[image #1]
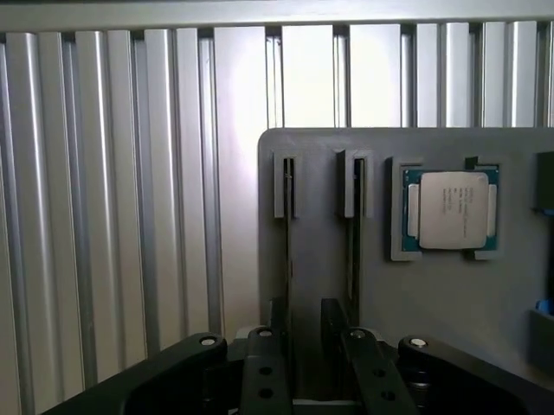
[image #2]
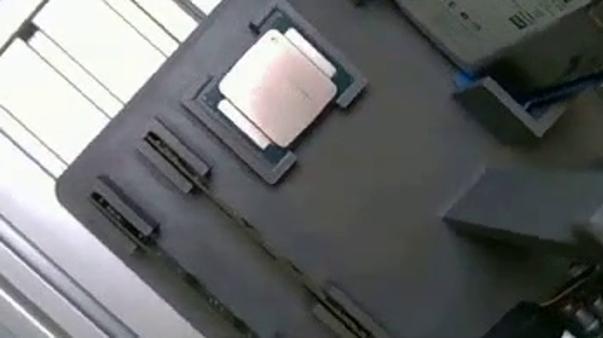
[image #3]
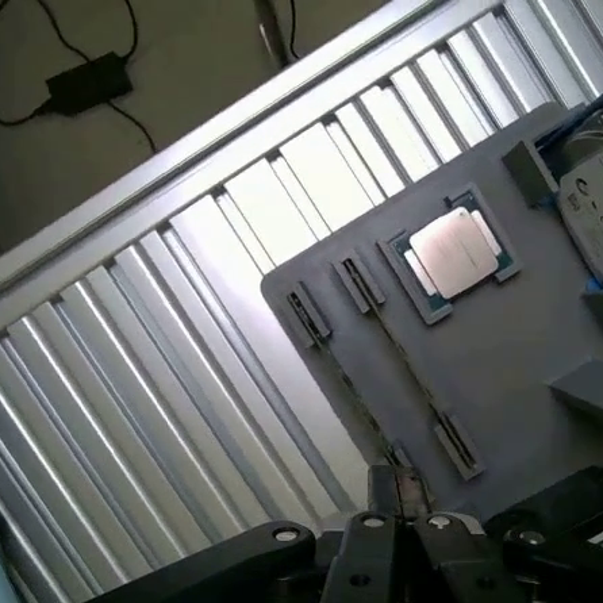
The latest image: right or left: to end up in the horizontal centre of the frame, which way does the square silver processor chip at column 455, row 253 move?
left

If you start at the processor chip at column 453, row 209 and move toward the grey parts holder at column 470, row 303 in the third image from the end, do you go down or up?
down

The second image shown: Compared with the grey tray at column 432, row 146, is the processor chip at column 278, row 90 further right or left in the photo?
left

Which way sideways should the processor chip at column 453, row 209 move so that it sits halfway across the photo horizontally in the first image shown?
left

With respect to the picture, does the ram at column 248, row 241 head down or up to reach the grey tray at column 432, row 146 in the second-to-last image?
up

